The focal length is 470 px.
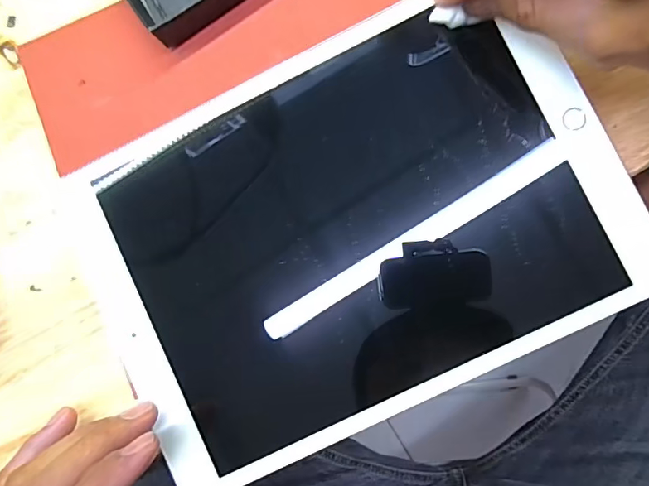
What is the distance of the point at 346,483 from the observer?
1.343 ft

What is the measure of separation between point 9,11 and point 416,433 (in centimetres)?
86.4

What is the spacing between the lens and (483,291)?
17.59 inches

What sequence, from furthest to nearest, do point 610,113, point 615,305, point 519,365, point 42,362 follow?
point 519,365 > point 42,362 > point 610,113 > point 615,305

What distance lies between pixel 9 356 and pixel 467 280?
35.9 centimetres

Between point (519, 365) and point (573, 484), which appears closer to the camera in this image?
point (573, 484)

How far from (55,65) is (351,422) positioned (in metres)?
0.237

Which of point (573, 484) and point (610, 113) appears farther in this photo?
point (573, 484)

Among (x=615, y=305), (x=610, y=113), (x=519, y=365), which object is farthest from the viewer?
(x=519, y=365)

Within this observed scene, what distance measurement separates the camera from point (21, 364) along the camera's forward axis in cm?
26.2

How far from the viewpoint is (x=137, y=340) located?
23.5 centimetres

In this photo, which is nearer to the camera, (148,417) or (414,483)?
(148,417)

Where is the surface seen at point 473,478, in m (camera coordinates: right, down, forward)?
(0.136, 0.214, 0.406)

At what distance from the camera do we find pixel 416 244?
0.459 meters

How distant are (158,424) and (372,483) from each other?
258 millimetres

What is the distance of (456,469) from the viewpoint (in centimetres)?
42.7

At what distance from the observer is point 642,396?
372mm

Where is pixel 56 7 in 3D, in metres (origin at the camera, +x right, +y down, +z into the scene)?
(-0.142, -0.126, 0.276)

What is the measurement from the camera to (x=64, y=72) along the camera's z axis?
0.864 feet

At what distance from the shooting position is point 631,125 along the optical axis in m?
0.218

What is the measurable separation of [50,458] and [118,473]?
1.55 inches

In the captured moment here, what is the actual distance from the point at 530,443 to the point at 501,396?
1.619ft

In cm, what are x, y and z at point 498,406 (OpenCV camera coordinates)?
(33.8, 31.7, 86.5)
